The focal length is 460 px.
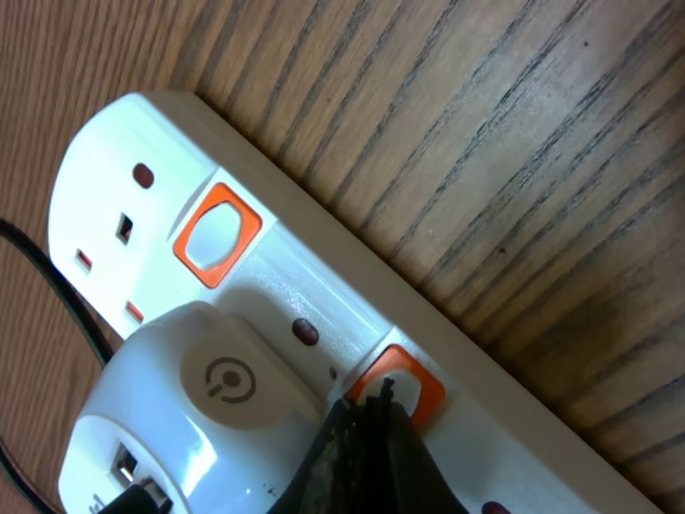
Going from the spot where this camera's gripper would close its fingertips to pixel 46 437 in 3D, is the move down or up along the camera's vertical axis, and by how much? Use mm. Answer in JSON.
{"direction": "down", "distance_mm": 60}

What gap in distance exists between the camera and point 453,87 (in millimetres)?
92

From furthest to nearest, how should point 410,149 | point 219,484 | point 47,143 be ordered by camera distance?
point 47,143 > point 410,149 > point 219,484

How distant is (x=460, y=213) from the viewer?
10.0cm

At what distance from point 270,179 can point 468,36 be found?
5.5cm

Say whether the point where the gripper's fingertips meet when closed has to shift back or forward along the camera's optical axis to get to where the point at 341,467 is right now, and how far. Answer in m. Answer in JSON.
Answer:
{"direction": "back", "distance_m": 0.030}

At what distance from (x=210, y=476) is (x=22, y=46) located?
0.518ft

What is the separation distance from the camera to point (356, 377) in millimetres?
101

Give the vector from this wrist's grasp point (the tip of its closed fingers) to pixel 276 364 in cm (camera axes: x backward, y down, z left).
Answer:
(-0.1, -1.2, 2.1)

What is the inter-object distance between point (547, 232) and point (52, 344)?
217 mm

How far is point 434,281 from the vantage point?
108 mm

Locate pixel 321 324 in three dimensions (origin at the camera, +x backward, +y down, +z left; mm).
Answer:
(-103, 15, 4)

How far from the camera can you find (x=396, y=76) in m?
0.098

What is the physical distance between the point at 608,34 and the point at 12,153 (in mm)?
202

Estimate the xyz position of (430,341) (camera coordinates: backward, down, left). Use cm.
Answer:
(-9.9, 1.8, -1.9)

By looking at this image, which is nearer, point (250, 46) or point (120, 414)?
point (120, 414)

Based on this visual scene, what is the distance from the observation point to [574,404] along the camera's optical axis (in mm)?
99

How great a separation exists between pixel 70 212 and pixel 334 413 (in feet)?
0.310

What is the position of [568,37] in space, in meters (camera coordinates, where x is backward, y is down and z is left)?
(-0.079, -0.039, -0.040)

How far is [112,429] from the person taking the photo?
0.287 ft

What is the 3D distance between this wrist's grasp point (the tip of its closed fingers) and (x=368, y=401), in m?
0.005

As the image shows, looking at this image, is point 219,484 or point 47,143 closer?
point 219,484

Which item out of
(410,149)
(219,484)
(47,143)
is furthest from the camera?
(47,143)

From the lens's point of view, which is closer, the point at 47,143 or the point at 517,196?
the point at 517,196

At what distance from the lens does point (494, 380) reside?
10.0cm

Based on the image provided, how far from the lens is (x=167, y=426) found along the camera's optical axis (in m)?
0.082

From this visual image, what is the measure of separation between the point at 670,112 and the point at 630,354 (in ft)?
0.156
